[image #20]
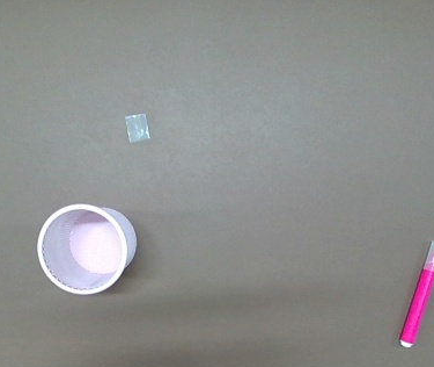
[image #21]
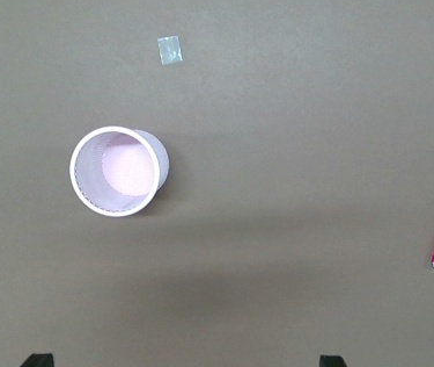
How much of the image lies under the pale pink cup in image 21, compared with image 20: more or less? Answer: more
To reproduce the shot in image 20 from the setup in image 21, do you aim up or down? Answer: up
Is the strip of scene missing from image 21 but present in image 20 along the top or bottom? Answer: top
